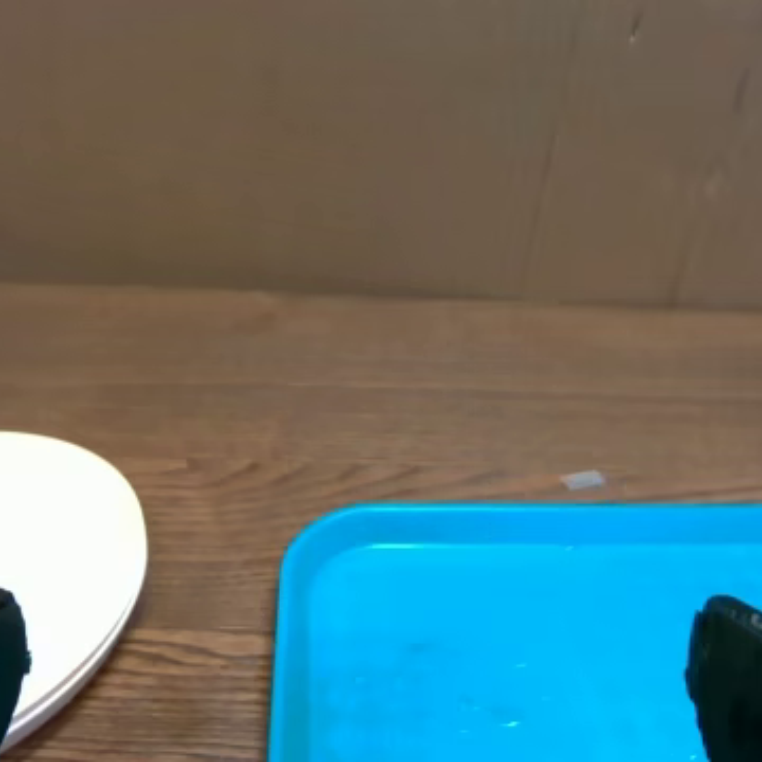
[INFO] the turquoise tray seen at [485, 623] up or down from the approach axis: down
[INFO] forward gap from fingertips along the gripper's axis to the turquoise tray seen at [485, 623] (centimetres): 15.5
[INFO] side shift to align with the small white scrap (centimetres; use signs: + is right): +13.1
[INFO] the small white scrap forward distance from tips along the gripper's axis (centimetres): 26.5
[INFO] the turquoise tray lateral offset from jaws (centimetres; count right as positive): +5.7
